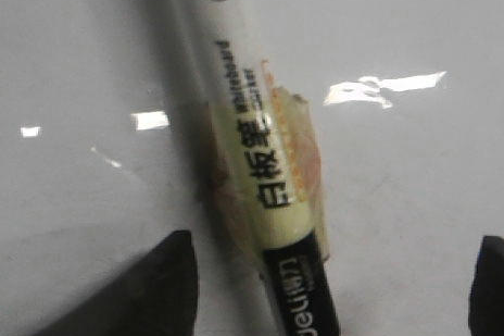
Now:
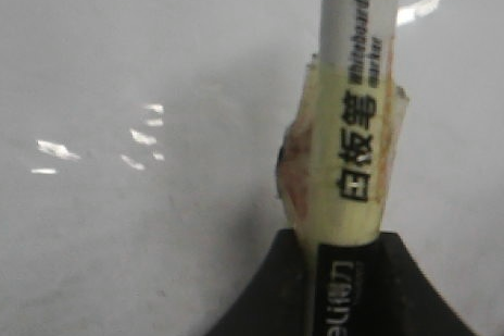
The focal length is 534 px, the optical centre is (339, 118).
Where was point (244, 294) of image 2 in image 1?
on the gripper
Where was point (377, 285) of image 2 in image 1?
on the gripper
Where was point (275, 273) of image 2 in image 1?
on the gripper
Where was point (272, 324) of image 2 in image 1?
on the gripper
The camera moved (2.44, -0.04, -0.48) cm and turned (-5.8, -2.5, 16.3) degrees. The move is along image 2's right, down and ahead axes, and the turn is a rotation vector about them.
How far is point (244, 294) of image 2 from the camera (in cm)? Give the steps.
In image 1: it moves with the camera, so can't triangulate
Estimated depth ≈ 8.7 cm
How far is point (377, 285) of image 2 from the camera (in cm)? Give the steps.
In image 1: it moves with the camera, so can't triangulate
Estimated depth ≈ 9.7 cm
